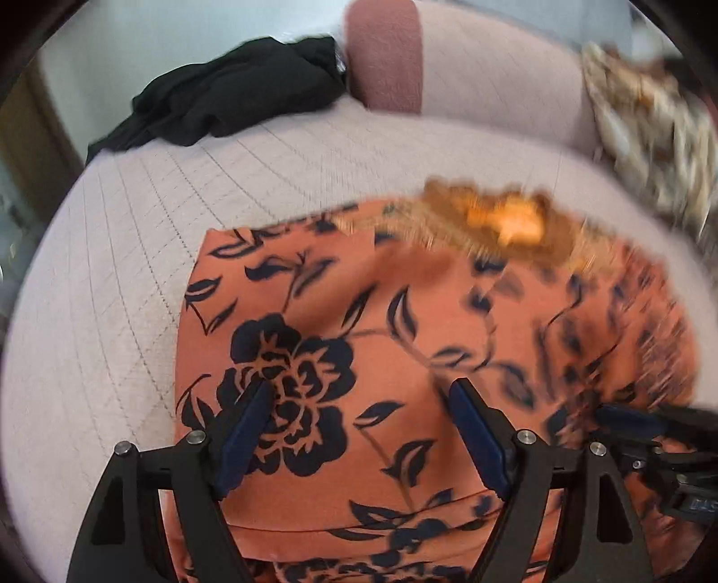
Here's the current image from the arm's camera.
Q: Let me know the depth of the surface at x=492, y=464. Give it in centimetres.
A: The camera is 6.7 centimetres from the surface at x=492, y=464.
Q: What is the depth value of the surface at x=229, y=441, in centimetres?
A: About 7.1 centimetres from the camera.
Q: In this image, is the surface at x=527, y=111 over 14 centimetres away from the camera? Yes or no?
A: Yes
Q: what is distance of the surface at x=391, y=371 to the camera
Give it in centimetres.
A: Roughly 12.4 centimetres from the viewpoint.
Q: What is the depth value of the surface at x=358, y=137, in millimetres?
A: It's about 238 millimetres away.
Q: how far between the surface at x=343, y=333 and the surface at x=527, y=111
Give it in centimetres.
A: It comes to 42.7 centimetres.
